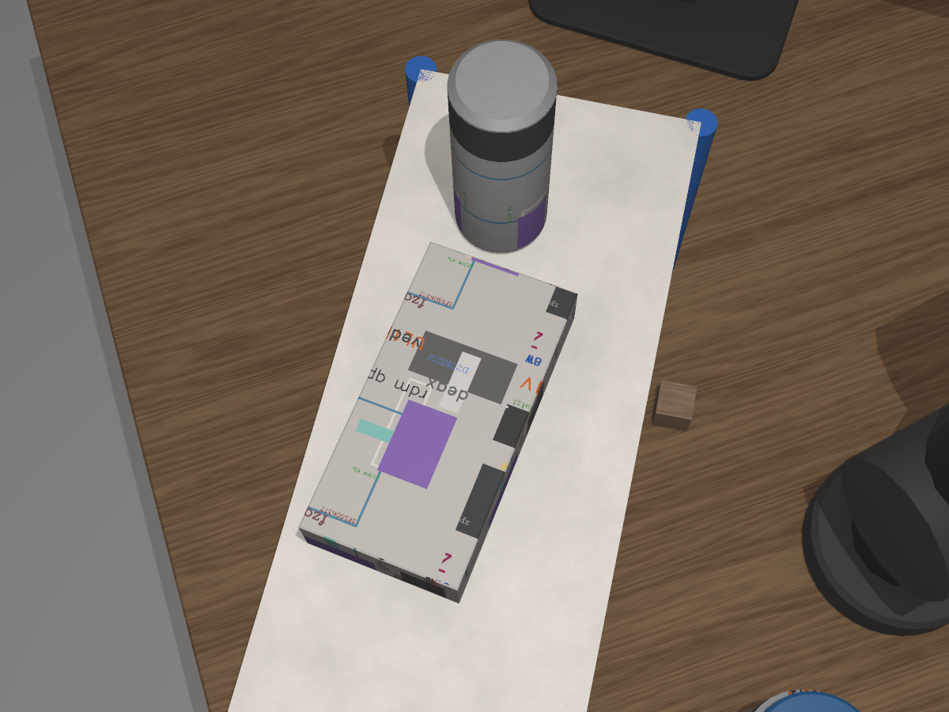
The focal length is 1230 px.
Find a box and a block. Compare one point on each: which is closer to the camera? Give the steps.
Box: pixel (440, 422), depth ≈ 62.9 cm
Block: pixel (674, 405), depth ≈ 89.1 cm
Depths: 62.9 < 89.1
Closer to the camera: box
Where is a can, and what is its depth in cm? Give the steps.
Position in the image: (501, 142)
Edge pixels: (451, 146), (552, 146)
Span in pixels = 552 − 451 = 101 px
Physical span ≈ 5.1 cm
Distance = focal length × physical span / span in pixels = 1230 × 5.1 / 101 = 62.1 cm
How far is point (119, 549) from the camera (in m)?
1.777
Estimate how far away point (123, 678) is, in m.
1.708
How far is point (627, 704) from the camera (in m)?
0.838
